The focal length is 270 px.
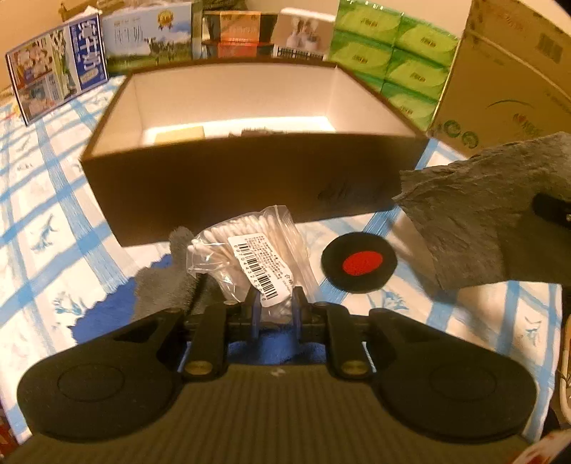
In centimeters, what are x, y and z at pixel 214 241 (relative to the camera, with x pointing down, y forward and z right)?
(1.0, 16.2, -4.0)

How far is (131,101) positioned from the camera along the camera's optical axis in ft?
1.02

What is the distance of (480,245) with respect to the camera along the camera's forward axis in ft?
0.59

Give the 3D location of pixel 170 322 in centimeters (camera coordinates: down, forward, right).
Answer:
(3.4, 8.3, -3.7)

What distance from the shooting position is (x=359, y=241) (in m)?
0.28

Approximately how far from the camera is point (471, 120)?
42.3 centimetres

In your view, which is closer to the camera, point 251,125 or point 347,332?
point 347,332

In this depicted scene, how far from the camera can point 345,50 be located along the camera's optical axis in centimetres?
46.1

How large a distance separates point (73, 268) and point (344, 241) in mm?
303

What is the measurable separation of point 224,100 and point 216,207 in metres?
0.24

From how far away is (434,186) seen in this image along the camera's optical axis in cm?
20.5

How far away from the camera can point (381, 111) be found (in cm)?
31.5

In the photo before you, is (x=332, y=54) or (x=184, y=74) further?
(x=332, y=54)

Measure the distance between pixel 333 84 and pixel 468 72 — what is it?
0.30 meters

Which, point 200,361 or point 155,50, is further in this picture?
point 155,50

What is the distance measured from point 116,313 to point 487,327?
407mm

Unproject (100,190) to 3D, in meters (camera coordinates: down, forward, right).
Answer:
(-0.031, 0.190, -0.152)

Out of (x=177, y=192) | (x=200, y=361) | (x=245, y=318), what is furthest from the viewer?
(x=177, y=192)

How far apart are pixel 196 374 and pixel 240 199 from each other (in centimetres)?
20.2

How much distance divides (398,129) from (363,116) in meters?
0.08

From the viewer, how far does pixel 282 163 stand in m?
0.23

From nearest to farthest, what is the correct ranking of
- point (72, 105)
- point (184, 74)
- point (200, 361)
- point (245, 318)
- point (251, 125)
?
point (200, 361)
point (245, 318)
point (184, 74)
point (251, 125)
point (72, 105)

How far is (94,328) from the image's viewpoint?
0.19m
